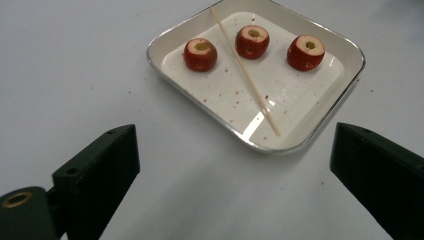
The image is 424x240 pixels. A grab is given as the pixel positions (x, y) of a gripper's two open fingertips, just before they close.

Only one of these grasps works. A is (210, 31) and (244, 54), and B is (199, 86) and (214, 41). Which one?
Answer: B

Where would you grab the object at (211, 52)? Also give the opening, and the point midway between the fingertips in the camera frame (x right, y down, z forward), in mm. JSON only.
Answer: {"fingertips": [[172, 61], [228, 61]], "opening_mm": 50, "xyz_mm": [-10, -53, 195]}

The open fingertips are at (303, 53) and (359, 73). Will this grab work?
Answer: No

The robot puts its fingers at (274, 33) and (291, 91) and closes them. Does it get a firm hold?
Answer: No

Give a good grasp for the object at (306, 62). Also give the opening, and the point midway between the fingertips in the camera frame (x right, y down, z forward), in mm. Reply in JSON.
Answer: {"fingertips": [[275, 49], [330, 70]], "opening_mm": 52, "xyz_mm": [83, -56, 200]}

